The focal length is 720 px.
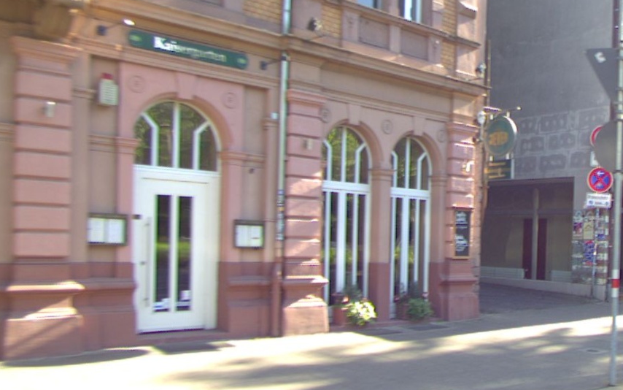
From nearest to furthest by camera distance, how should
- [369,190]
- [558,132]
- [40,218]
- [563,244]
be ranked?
[40,218] → [369,190] → [558,132] → [563,244]

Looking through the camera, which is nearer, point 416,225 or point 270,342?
point 270,342

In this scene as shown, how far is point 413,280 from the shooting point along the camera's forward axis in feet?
42.6

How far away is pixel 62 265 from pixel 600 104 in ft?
42.9

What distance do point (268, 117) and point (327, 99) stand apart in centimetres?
112

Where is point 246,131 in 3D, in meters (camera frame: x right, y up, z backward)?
(-0.93, 0.89, -11.18)

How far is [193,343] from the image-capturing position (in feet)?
31.7

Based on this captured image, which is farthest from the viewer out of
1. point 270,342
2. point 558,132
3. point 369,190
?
point 558,132

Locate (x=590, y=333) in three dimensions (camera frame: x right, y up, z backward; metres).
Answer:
(4.62, -2.20, -11.39)

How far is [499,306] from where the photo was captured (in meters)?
14.6

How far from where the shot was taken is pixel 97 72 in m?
10.0

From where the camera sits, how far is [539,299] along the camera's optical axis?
15745 mm

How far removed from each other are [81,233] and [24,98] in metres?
1.67

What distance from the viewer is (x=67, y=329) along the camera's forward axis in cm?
928

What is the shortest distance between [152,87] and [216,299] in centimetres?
305

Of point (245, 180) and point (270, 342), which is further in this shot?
point (245, 180)

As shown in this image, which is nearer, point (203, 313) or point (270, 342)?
point (270, 342)

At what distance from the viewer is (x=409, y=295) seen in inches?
504

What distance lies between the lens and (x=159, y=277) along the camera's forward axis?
1162 cm

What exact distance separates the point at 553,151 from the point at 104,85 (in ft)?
40.4

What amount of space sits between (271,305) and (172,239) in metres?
1.73

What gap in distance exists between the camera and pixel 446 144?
13.4 m

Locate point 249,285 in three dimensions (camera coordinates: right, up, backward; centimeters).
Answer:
(-90, -130, -1108)
